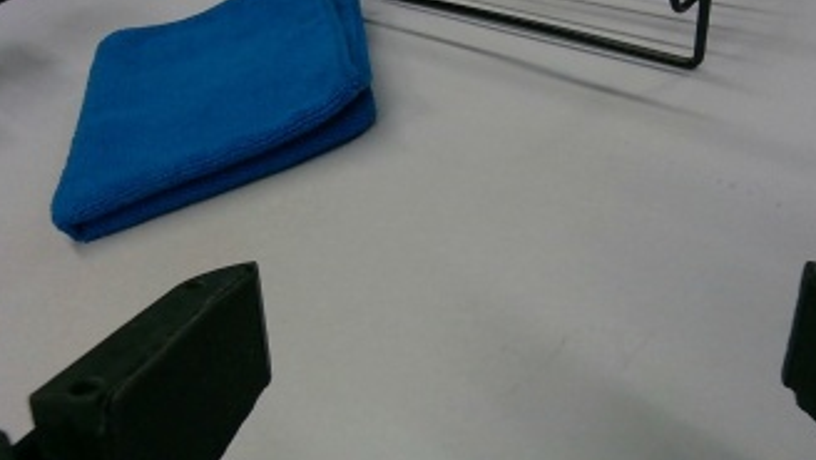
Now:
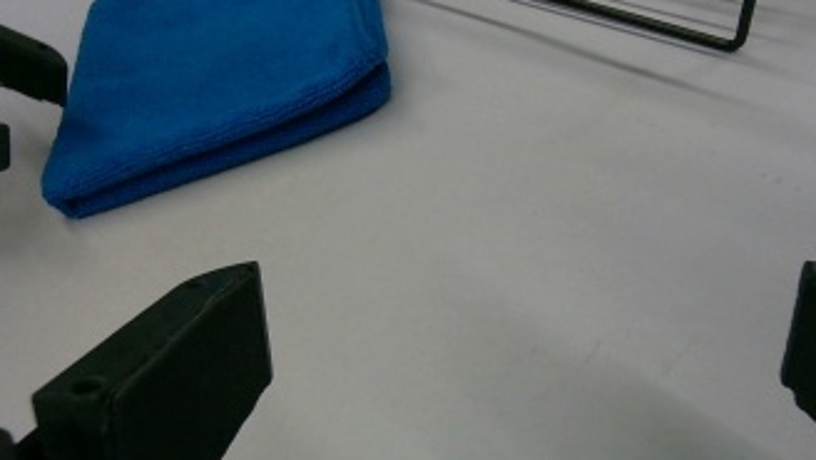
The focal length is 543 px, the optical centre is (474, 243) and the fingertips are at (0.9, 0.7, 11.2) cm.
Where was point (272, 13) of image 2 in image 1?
[266, 46]
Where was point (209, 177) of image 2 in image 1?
[207, 199]
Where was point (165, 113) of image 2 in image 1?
[166, 141]
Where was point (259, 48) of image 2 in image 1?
[254, 79]
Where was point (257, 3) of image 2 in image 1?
[252, 38]
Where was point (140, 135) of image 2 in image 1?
[142, 162]
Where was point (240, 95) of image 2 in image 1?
[235, 123]
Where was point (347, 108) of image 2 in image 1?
[334, 131]
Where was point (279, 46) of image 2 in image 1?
[272, 76]
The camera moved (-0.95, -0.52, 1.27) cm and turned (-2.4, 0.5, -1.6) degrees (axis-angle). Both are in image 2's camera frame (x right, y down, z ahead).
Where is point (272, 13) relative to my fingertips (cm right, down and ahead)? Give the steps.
In image 1: (266, 46)
Lens distortion: small
Corrected for the turn = (266, 46) rotated by (2.4, -0.5, 1.6) degrees = (263, 13)
Shift in x = 263 - 272 = -9 px, too small to triangulate
Depth by eye: about 26.9 cm
Right of the camera = (x - centre x) * depth / focal length = (272 - 474) * 26.9 / 543 = -10.0 cm
Down from the camera = (y - centre y) * depth / focal length = (13 - 243) * 26.9 / 543 = -11.4 cm
Offset = (right, down, depth) - fingertips = (-10.0, -11.4, 26.9) - (0.9, 0.7, 11.2) = (-10.9, -12.1, 15.7) cm
Between the fingers? no
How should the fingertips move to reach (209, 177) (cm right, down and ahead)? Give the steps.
In image 1: (207, 199)
Lens distortion: small
Corrected for the turn = (207, 199) rotated by (2.4, -0.5, 1.6) degrees = (202, 168)
Shift in y = 168 - 177 = -9 px, too small to triangulate
Depth by eye: about 22.3 cm
Right of the camera = (x - centre x) * depth / focal length = (209 - 474) * 22.3 / 543 = -10.9 cm
Down from the camera = (y - centre y) * depth / focal length = (177 - 243) * 22.3 / 543 = -2.7 cm
Offset = (right, down, depth) - fingertips = (-10.9, -2.7, 22.3) - (0.9, 0.7, 11.2) = (-11.8, -3.4, 11.1) cm
Between the fingers? no
